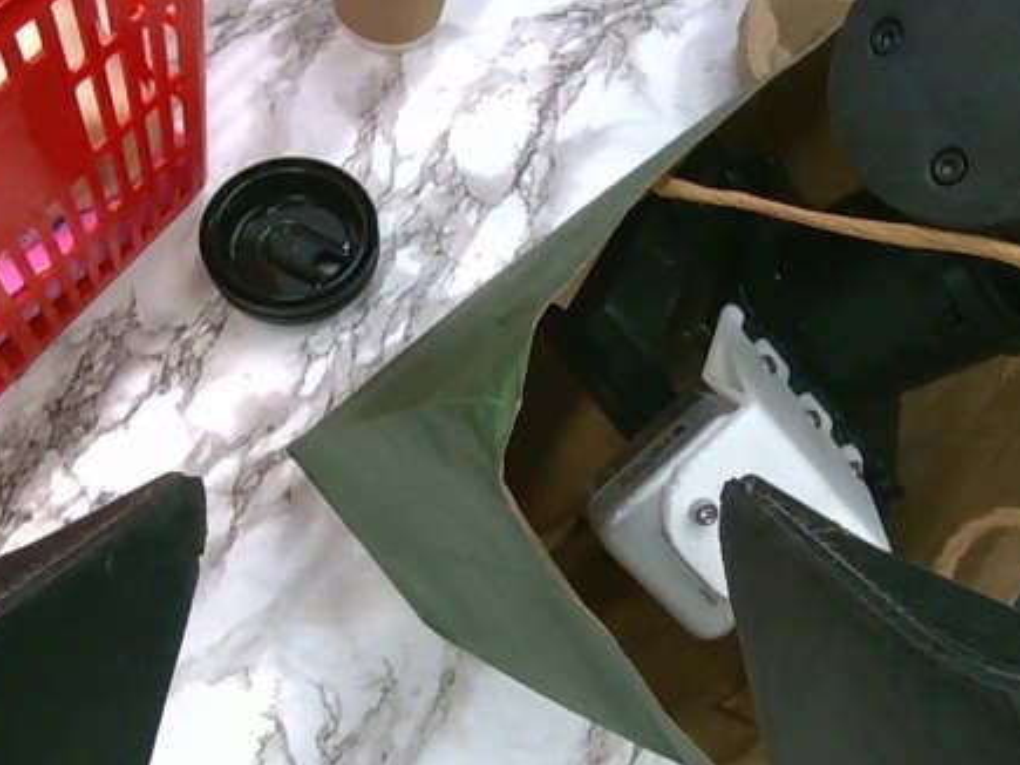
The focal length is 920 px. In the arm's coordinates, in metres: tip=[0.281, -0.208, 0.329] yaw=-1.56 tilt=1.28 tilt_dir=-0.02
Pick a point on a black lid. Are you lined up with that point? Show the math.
Black lid: at (291, 226)
Going straight down, the gripper lands at: (403, 680)
Gap right in the picture ≈ -0.070 m
Gap up in the picture ≈ 0.227 m
Picture right, in the arm's axes = (cos(yaw), sin(yaw)) = (cos(-1.56), sin(-1.56)) = (0.011, -1.000)
Picture up, in the arm's axes = (-sin(yaw), cos(yaw)) = (1.000, 0.011)
Move = gap right · picture right + gap up · picture up = -0.070 · (0.011, -1.000) + 0.227 · (1.000, 0.011) = (0.226, 0.072) m
New position = tip + move = (0.281, -0.208) + (0.226, 0.072) = (0.507, -0.136) m
Distance to move = √(0.226² + 0.072²) = 0.237 m
Lined up (within 0.02 m)? 0.237 ≥ 0.02, so no
